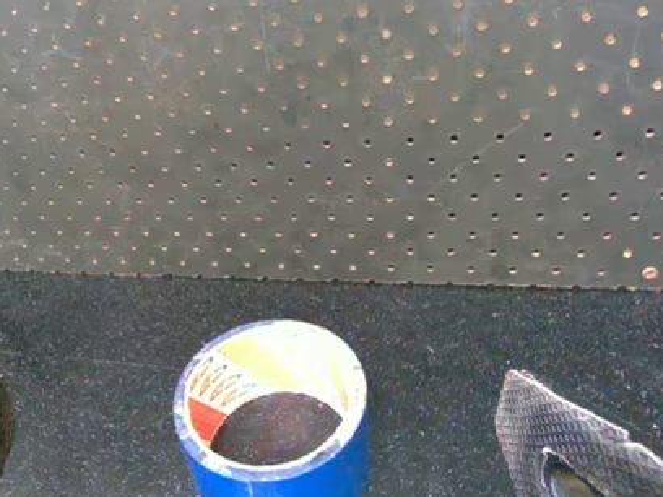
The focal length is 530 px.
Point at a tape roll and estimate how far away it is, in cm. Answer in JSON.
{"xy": [270, 392], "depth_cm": 29.4}
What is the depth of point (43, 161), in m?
0.409
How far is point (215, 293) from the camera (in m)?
0.396
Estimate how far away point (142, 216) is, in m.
0.408
